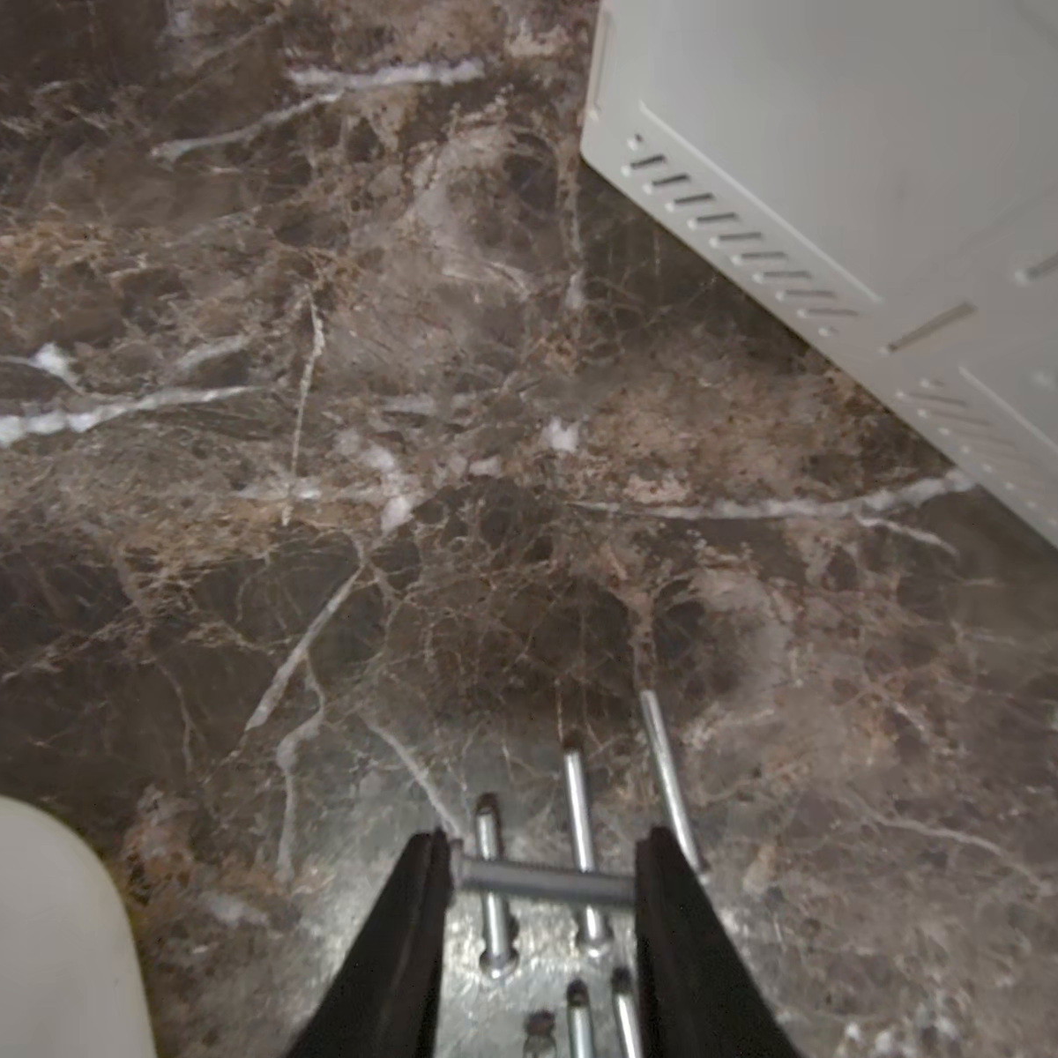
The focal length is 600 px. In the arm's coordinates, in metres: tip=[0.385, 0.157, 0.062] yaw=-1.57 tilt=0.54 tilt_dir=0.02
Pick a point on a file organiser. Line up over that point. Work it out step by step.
File organiser: at (1018, 228)
Going straight down, the gripper lands at: (533, 771)
Error right in the image ≈ 0.071 m
Error up in the image ≈ 0.093 m
Image right, in the arm's axes = (cos(yaw), sin(yaw)) = (cos(-1.57), sin(-1.57)) = (0.001, -1.000)
Image up, in the arm's axes = (-sin(yaw), cos(yaw)) = (1.000, 0.001)
Move = error right × image right + error up × image up = 0.071 × (0.001, -1.000) + 0.093 × (1.000, 0.001) = (0.093, -0.071) m
New position = tip + move = (0.385, 0.157) + (0.093, -0.071) = (0.478, 0.086) m
Distance to move = √(0.093² + (-0.071)²) = 0.117 m
Already lined up (within 0.02 m)? 0.117 ≥ 0.02, so no
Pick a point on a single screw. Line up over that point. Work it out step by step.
Single screw: at (546, 884)
Going straight down, the gripper lands at: (533, 771)
Error right in the image ≈ 0.003 m
Error up in the image ≈ -0.024 m
Image right, in the arm's axes = (cos(yaw), sin(yaw)) = (cos(-1.57), sin(-1.57)) = (0.001, -1.000)
Image up, in the arm's axes = (-sin(yaw), cos(yaw)) = (1.000, 0.001)
Move = error right × image right + error up × image up = 0.003 × (0.001, -1.000) + (-0.024) × (1.000, 0.001) = (-0.024, -0.003) m
New position = tip + move = (0.385, 0.157) + (-0.024, -0.003) = (0.361, 0.154) m
Distance to move = √((-0.024)² + (-0.003)²) = 0.024 m
Already lined up (within 0.02 m)? 0.024 ≥ 0.02, so no
